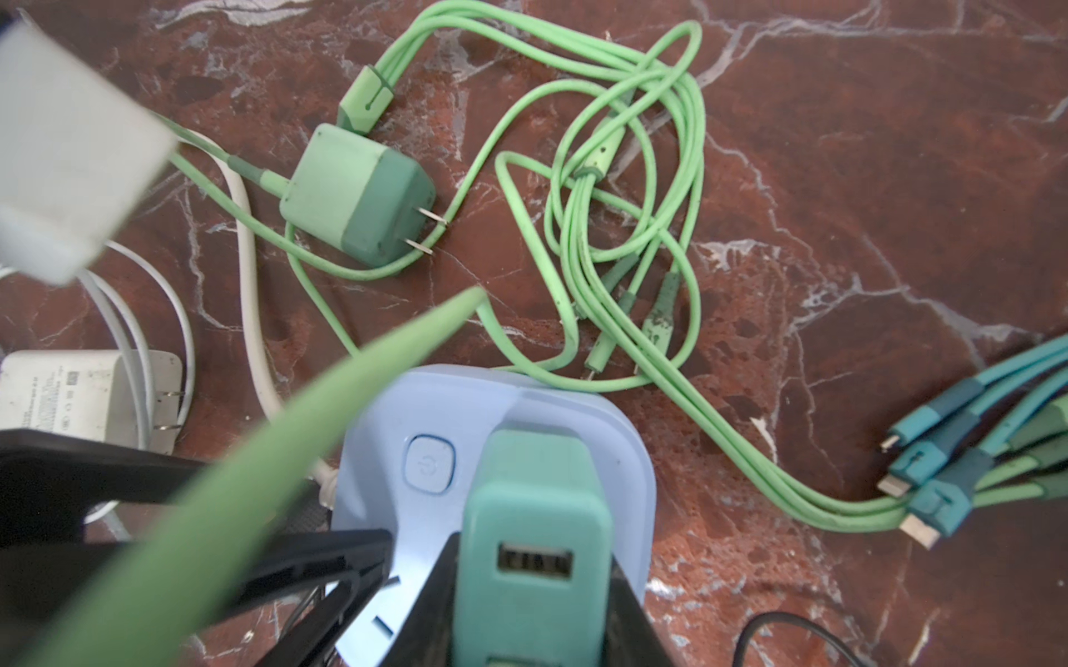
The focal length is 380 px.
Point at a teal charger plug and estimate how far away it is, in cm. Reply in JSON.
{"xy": [535, 536], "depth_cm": 6.5}
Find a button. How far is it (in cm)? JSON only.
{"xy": [431, 457], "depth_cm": 11.4}
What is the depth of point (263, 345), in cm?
17.0
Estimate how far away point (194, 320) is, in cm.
17.6
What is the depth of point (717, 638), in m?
0.135
